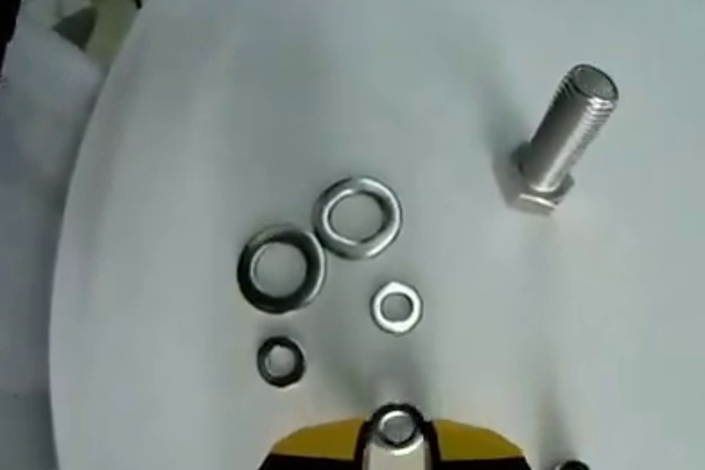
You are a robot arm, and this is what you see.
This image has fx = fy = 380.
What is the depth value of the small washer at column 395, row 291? Estimated at 140 millimeters.
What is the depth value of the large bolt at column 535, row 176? Estimated at 139 millimeters.
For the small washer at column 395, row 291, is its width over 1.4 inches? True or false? False.
